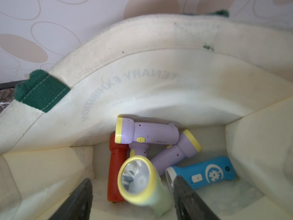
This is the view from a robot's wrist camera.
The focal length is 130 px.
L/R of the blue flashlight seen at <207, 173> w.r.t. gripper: right
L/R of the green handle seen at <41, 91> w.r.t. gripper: left
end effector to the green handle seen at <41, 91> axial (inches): 2.2
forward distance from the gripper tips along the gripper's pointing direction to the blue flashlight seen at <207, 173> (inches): 3.6
